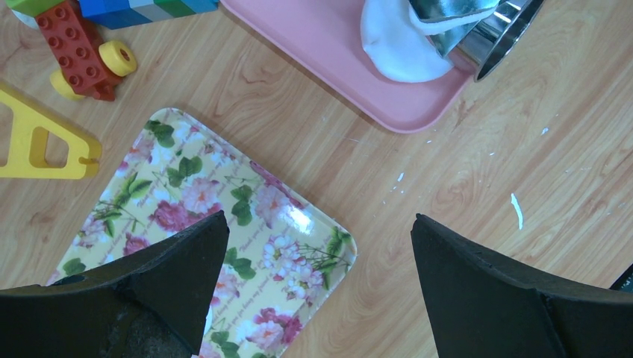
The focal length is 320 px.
**Would nudging the camera leftward bring the floral tray at (185,177) closer to the middle of the view?**
yes

**Pulling the floral tray at (185,177) toward the side edge of the photo it's farthest from: right or left?**
right

